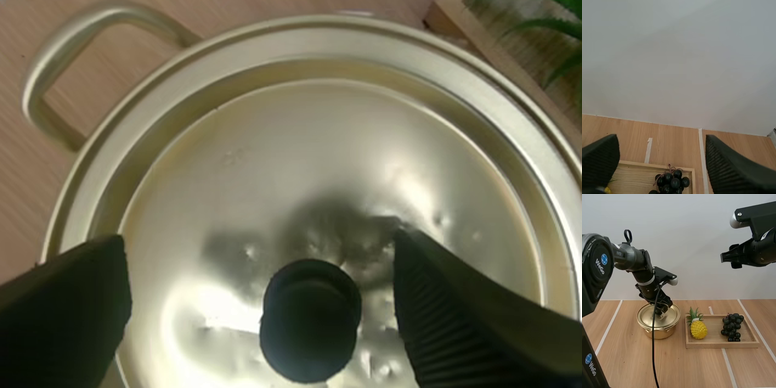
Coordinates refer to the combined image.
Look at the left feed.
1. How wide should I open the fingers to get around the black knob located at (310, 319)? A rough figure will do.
About 23 mm.
